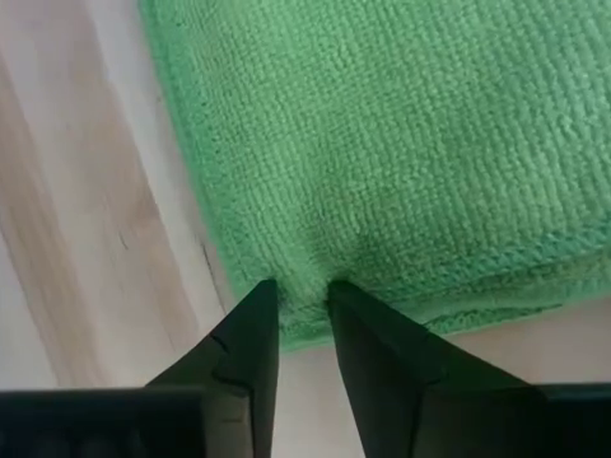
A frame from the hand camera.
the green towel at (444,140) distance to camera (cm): 10.0
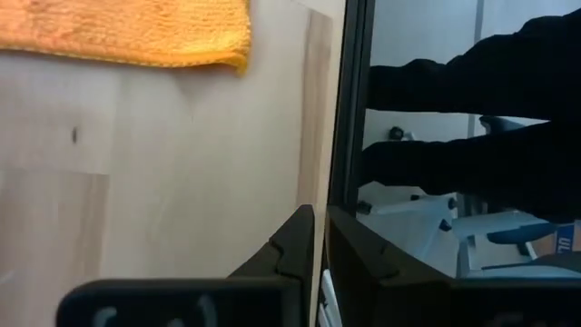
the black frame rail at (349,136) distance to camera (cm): 15.7
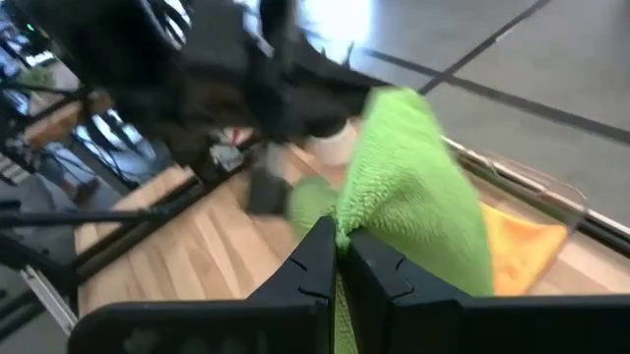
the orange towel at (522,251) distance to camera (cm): 39.8
